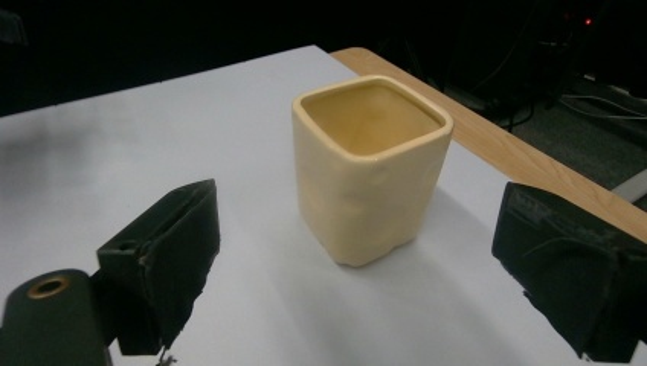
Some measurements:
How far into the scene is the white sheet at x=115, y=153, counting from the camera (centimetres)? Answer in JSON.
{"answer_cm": 34.9}
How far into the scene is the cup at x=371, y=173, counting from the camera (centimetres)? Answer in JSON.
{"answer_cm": 17.9}
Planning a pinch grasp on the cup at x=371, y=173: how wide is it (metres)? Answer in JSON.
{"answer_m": 0.100}
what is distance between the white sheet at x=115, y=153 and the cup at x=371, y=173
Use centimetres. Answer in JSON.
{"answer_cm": 30.0}
